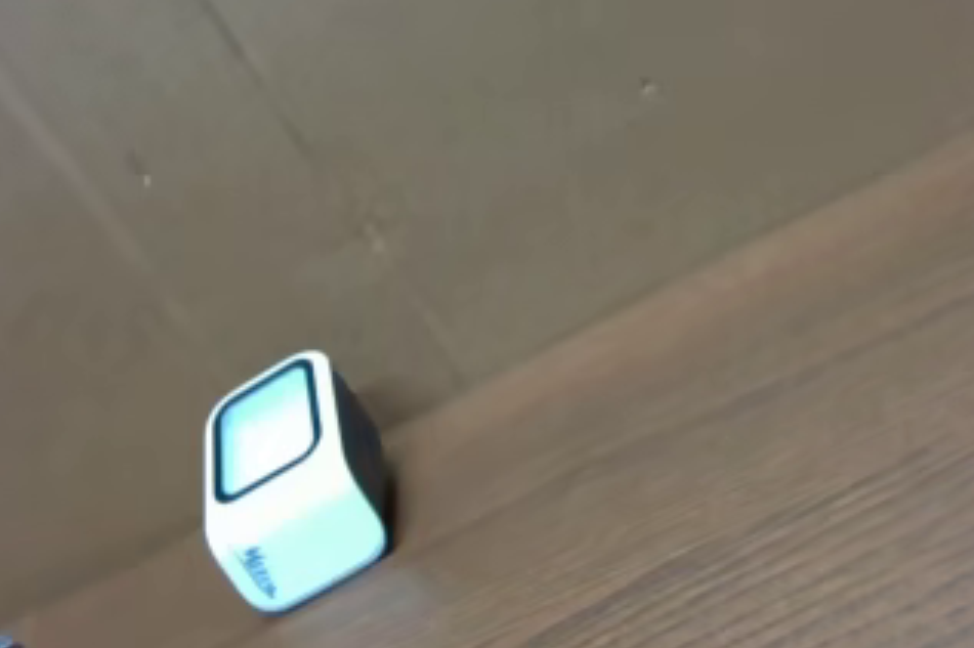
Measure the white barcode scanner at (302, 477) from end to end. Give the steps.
Real size ≈ 10.9 cm
Edges: (208, 535), (375, 432)
Size in pixels = √((375 − 208)² + (535 − 432)²) = 196 px
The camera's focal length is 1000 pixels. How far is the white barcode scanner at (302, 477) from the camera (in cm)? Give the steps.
Distance = focal length × real size / size in pixels = 1000 × 10.9 / 196 = 55.6 cm
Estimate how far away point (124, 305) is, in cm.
66.6
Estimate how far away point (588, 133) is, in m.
0.601
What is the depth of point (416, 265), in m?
0.644
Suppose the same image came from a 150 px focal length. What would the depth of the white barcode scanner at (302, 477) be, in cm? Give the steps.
Distance = focal length × real size / size in pixels = 150 × 10.9 / 196 = 8.3 cm
